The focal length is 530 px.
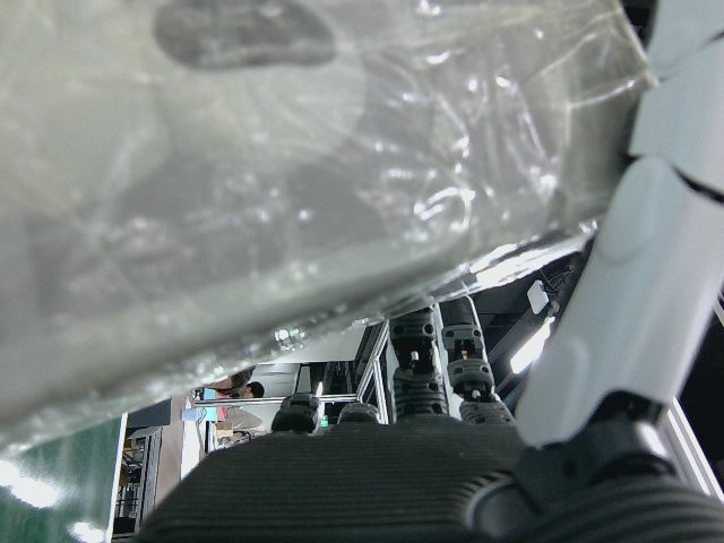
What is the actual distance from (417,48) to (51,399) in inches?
4.06

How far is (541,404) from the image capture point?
8.2 centimetres

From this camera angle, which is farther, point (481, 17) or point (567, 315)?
point (481, 17)

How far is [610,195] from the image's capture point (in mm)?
106

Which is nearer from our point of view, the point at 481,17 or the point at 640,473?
the point at 640,473

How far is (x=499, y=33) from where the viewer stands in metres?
0.115

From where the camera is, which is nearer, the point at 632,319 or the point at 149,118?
the point at 632,319

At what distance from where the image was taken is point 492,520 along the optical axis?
0.251 ft

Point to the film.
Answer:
[284, 169]

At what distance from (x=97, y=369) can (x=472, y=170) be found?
0.277 feet

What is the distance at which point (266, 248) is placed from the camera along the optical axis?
0.345ft

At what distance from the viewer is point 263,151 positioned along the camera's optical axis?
4.19 inches

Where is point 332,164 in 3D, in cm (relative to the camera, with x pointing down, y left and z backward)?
(-2.3, 0.6, -10.8)

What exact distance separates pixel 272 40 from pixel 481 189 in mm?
54

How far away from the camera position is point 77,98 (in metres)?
0.102

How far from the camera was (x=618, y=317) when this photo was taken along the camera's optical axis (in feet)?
0.254

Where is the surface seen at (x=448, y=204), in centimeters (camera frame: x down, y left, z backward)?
(-1.5, -1.8, -11.1)

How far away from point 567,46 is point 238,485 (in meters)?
0.109
